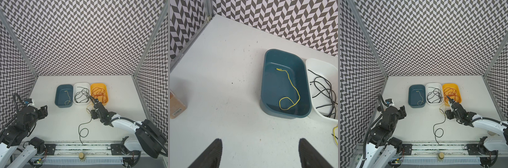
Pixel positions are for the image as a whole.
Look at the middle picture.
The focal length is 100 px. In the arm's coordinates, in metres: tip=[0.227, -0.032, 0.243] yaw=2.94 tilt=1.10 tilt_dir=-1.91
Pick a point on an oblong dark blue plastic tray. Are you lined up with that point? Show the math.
Oblong dark blue plastic tray: at (270, 82)
Where the gripper would land if it went straight down: (234, 156)
Error right in the picture ≈ 0.116 m
Error up in the picture ≈ 0.232 m
Picture right, in the arm's axes = (cos(yaw), sin(yaw)) = (cos(2.94), sin(2.94)) = (-0.980, 0.200)
Picture up, in the arm's axes = (-sin(yaw), cos(yaw)) = (-0.200, -0.980)
Move = error right * picture right + error up * picture up = 0.116 * (-0.980, 0.200) + 0.232 * (-0.200, -0.980) = (-0.160, -0.204) m
Target = tip + move = (0.227, -0.032) + (-0.160, -0.204) = (0.067, -0.236) m
Length of the move = sqrt((-0.160)^2 + (-0.204)^2) = 0.259 m
Lined up (within 0.02 m)? 0.259 >= 0.02, so no
